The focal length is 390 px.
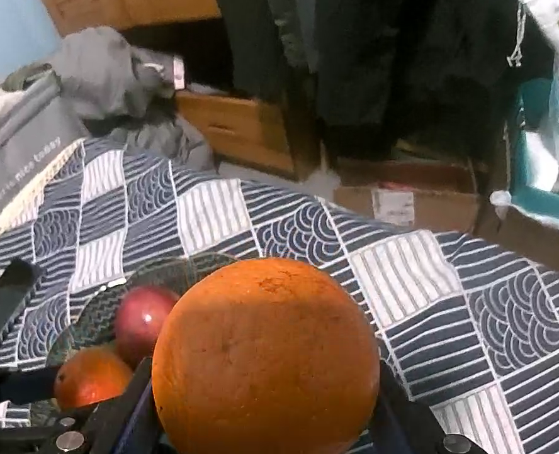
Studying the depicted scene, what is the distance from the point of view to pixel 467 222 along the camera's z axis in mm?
639

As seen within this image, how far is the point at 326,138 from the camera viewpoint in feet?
2.877

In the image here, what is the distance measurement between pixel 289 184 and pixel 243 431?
88.7cm

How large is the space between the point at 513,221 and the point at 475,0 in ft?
0.959

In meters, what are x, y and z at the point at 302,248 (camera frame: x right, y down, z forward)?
(0.020, 0.018, 0.344)

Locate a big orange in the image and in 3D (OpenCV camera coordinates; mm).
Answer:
[265,376], at (-3, 31, 77)

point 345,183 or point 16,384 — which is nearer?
point 16,384

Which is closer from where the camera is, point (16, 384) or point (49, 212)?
point (16, 384)

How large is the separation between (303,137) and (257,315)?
0.823 meters

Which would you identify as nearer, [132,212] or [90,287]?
[90,287]

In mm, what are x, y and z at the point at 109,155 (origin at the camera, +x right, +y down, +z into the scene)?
(-236, -106, 504)

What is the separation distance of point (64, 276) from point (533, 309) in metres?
0.479

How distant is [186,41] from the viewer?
93.3 cm

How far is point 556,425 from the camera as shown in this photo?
0.206 m

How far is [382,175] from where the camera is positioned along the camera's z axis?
0.742 m

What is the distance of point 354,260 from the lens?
316 millimetres

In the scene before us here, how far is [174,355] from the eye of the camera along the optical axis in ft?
0.283

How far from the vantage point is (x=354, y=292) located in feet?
1.002
